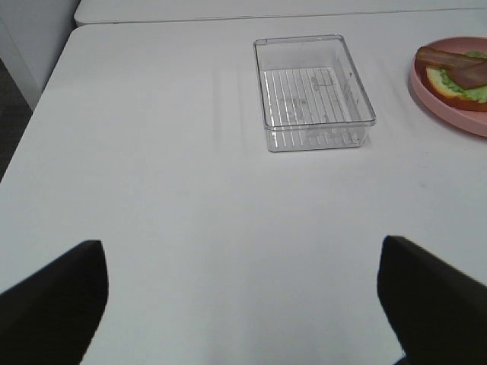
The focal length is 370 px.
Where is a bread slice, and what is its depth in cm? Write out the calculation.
Location: (452, 98)
Opposite edges: (424, 74), (476, 110)
Apparent span = √((476 - 424)² + (110 - 74)²) = 63 px
True span ≈ 8.3 cm
Depth = focal length · true span / apparent span = 370 · 8.3 / 63 = 48.7 cm
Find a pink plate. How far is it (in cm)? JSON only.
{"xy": [469, 121], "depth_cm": 47.4}
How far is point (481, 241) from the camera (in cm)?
39.3
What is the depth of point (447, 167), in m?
0.459
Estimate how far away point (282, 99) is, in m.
0.548
